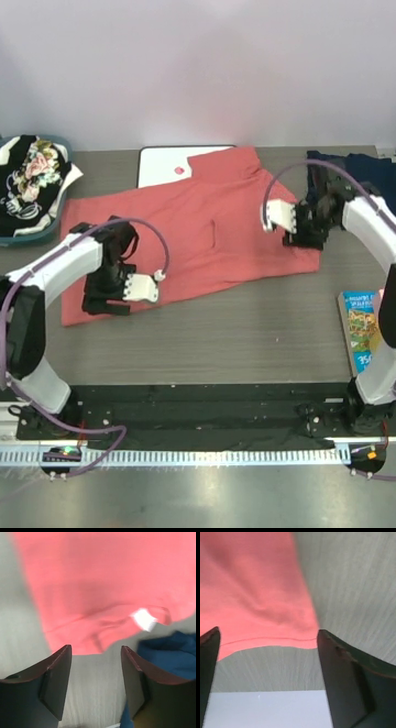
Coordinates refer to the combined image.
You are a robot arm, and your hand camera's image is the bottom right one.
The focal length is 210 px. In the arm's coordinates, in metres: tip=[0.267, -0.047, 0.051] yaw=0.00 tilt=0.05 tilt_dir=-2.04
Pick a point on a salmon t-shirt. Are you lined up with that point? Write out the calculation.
Salmon t-shirt: pixel (200, 567)
Spot straight below the gripper: (272, 591)
Error right in the image ≈ -0.052 m
Error up in the image ≈ 0.024 m
Image right, in the arm's axes = (cos(yaw), sin(yaw)) = (cos(0.00), sin(0.00)) = (1.000, 0.000)
Image up, in the arm's axes = (-sin(yaw), cos(yaw)) = (0.000, 1.000)
Move = error right · image right + error up · image up = -0.052 · (1.000, 0.000) + 0.024 · (0.000, 1.000) = (-0.052, 0.024) m
New position = tip + move = (0.267, -0.047) + (-0.052, 0.024) = (0.215, -0.023) m
Length of the move = √((-0.052)² + 0.024²) = 0.057 m
Lined up (within 0.02 m)? 0.057 ≥ 0.02, so no
